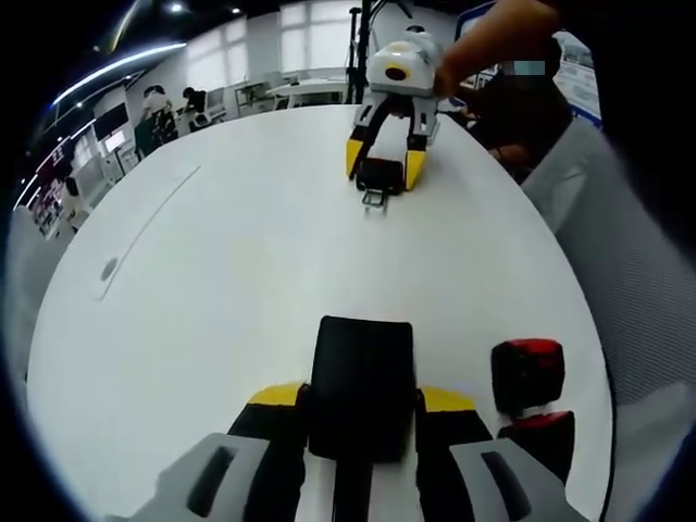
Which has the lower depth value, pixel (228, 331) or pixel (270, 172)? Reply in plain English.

The closer one is pixel (228, 331).

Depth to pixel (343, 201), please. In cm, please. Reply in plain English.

It's 23.4 centimetres away.

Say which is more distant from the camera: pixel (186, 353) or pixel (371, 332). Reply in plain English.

I'd go with pixel (186, 353).

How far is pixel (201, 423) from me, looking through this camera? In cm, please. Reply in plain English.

That's 10.5 centimetres.

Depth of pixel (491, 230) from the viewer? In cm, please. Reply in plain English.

It's roughly 21.8 centimetres from the lens.

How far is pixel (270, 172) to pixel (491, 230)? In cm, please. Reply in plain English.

Somewhere around 29.1 centimetres.

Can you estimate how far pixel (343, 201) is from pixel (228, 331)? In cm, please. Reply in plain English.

Estimated: 16.8 centimetres.

